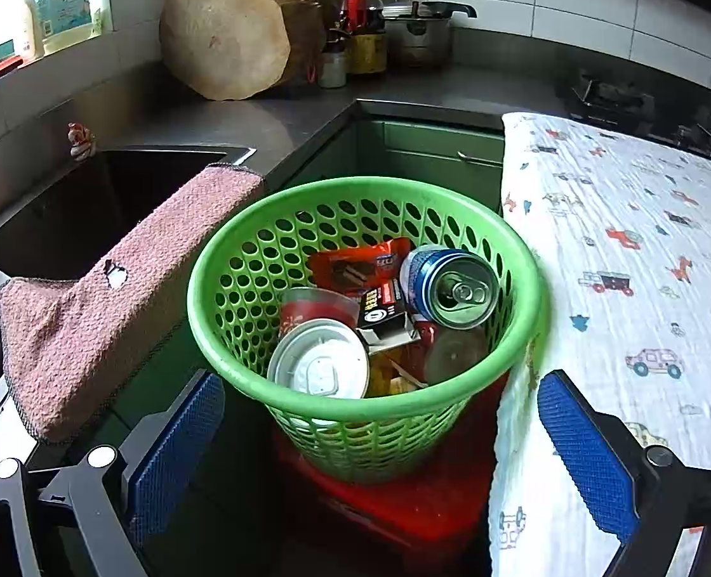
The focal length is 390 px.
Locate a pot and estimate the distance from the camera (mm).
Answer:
[423, 35], 846 mm

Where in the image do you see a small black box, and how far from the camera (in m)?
[381, 311], 0.339 m

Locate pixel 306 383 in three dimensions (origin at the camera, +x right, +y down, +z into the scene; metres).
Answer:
(-0.042, 0.081, 0.323)

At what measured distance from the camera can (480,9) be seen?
35.91 inches

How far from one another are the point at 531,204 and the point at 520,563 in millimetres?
355

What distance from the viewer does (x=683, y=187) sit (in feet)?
1.369

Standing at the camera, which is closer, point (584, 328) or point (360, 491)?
point (584, 328)

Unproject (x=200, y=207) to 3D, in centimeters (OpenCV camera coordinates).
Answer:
(-17.9, -9.1, 41.9)

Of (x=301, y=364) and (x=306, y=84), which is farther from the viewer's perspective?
(x=306, y=84)

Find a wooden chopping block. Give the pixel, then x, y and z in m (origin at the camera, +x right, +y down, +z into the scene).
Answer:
[232,35], at (-0.262, -0.511, 0.651)

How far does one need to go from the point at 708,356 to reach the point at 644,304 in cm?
7.6

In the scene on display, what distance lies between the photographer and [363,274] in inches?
16.25

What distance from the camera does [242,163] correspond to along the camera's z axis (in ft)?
1.652

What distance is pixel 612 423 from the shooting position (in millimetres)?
74

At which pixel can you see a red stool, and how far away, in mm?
(410, 513), 373 mm

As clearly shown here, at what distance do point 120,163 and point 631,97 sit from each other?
1143mm

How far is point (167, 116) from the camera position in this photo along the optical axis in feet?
2.349

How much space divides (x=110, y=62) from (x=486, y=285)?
892mm

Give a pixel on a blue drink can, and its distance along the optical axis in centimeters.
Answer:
[451,288], 28.2 centimeters

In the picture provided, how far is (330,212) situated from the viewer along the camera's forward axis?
1.334 feet

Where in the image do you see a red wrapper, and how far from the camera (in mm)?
(359,263), 413 mm

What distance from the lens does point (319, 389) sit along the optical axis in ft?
1.027

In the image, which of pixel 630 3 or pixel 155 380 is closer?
pixel 155 380
